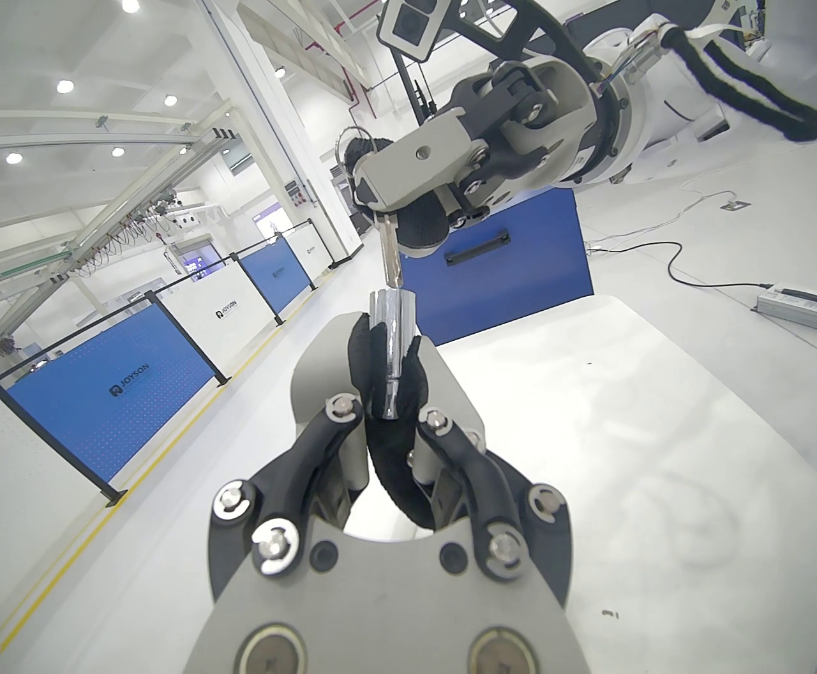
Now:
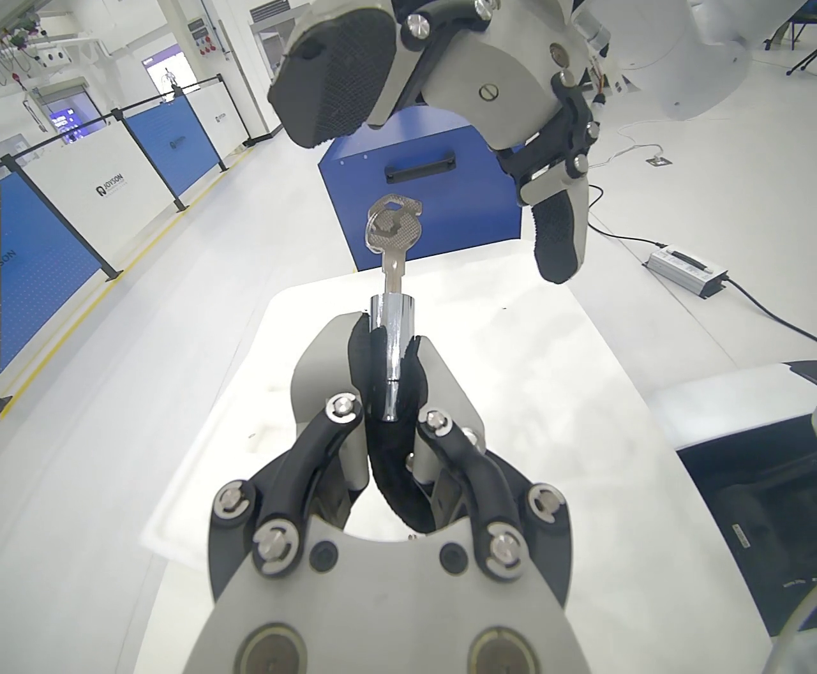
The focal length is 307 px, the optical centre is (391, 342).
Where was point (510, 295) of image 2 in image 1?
[593, 349]
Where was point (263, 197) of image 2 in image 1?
[344, 305]
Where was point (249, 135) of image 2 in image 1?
[333, 260]
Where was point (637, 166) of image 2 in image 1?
[712, 215]
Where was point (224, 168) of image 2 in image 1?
[314, 288]
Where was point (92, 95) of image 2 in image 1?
[215, 245]
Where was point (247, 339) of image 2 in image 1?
hidden
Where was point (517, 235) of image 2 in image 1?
[590, 291]
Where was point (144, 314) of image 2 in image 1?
[244, 413]
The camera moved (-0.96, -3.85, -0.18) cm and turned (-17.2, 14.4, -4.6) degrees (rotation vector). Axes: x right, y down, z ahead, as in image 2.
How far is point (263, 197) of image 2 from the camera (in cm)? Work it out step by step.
Same point in image 1: (344, 305)
Lens distortion: small
Corrected for the turn = (344, 305) rotated by (17.2, -14.4, 4.6) degrees = (259, 189)
Disparity in y = 189 - 197 = -8 px, too small to triangulate
Estimated depth ≈ 328.1 cm
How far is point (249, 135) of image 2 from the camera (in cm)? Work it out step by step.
Same point in image 1: (333, 260)
Lens distortion: small
Corrected for the turn = (333, 260) rotated by (17.2, -14.4, 4.6) degrees = (244, 126)
Disparity in y = 126 - 135 = -9 px, too small to triangulate
Estimated depth ≈ 541.7 cm
